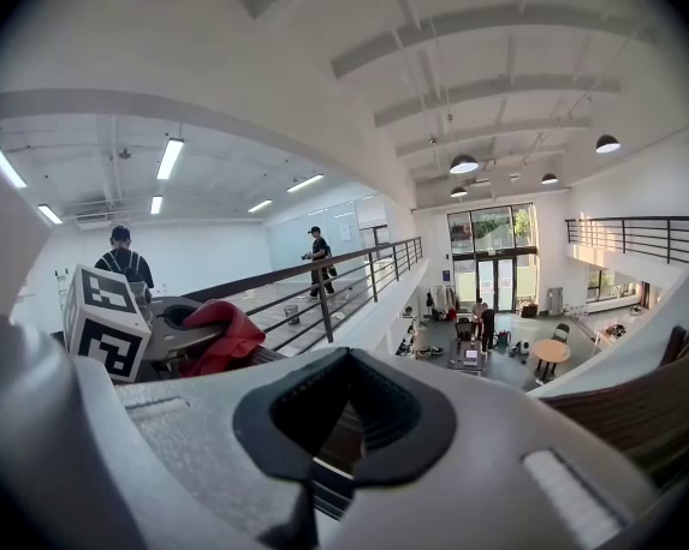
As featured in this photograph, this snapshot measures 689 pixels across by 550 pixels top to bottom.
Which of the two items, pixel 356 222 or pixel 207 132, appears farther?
pixel 356 222

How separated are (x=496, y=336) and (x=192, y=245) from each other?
10.423m

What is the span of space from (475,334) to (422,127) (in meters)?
5.658

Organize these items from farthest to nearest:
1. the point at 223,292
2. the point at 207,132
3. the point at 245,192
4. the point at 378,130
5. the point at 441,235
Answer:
the point at 441,235
the point at 245,192
the point at 378,130
the point at 207,132
the point at 223,292

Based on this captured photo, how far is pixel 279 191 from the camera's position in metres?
6.037

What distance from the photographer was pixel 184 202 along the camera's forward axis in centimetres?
440.7

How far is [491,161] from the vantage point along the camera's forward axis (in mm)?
4178

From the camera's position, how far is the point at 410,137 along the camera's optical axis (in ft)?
12.010

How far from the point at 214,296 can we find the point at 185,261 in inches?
232.61

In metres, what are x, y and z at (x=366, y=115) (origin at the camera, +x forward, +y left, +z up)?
(2.665, -0.386, 2.962)

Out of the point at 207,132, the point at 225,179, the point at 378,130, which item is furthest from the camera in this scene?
the point at 225,179

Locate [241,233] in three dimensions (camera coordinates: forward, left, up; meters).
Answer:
(6.443, 4.037, 1.568)

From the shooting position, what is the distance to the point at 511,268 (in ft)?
18.450

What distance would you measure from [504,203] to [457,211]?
6.221 feet

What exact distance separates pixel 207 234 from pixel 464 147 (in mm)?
8688

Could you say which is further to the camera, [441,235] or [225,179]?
[441,235]

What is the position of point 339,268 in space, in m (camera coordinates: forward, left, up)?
(5.668, 0.149, 0.206)

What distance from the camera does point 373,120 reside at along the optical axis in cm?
292.1

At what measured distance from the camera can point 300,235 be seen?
617.6 cm

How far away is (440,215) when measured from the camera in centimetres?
644.3

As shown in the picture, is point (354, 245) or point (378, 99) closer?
point (378, 99)

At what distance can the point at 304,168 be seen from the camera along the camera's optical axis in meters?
4.764

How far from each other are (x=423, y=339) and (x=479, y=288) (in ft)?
10.708
